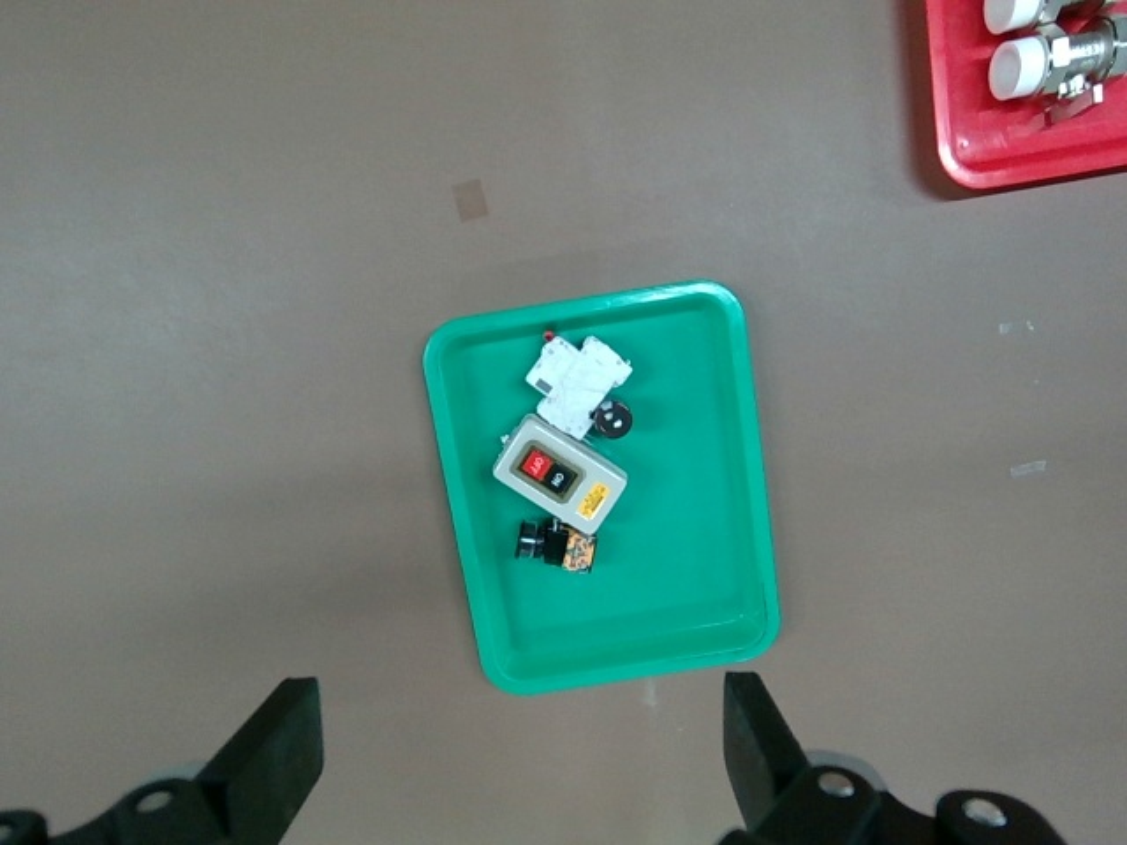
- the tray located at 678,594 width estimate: 0.26 m
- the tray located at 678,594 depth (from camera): 0.61 m
